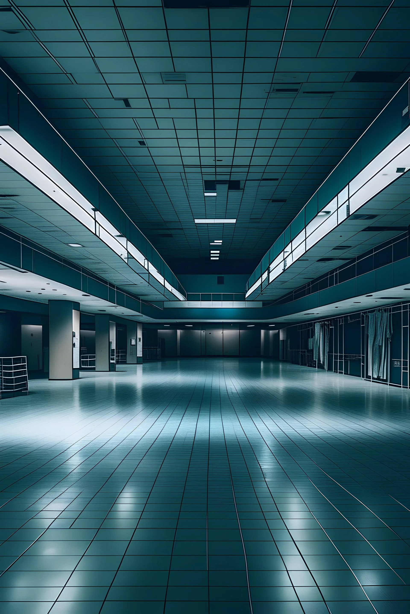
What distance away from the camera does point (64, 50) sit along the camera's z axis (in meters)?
6.66

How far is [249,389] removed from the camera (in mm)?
15836

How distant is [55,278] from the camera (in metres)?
13.5

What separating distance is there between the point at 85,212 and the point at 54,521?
6736mm

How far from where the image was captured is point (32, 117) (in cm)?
652

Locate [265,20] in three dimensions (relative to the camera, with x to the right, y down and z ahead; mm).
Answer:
(769, -3657, 5848)

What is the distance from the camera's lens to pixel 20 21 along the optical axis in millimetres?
5945

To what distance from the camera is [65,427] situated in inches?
346

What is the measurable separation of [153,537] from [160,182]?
10460 mm

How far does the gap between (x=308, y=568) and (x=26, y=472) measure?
3.84 metres

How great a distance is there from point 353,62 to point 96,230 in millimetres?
6384

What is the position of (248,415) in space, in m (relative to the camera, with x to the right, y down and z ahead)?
(0.96, 2.41, 10.20)

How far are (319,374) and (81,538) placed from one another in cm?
2149

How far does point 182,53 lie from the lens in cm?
662

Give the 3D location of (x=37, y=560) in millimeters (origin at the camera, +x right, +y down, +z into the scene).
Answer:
(-1226, 1857, 3354)

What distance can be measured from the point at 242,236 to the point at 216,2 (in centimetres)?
1588

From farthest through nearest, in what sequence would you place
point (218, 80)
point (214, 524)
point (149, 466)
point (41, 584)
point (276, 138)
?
point (276, 138)
point (218, 80)
point (149, 466)
point (214, 524)
point (41, 584)

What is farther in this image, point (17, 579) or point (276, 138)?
point (276, 138)

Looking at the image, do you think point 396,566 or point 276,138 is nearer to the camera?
point 396,566

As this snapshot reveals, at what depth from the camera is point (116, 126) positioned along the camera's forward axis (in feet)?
30.2

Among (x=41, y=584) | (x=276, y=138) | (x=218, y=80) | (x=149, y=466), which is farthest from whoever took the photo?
(x=276, y=138)

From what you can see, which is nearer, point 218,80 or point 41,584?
point 41,584

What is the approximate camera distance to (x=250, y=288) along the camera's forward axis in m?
29.1
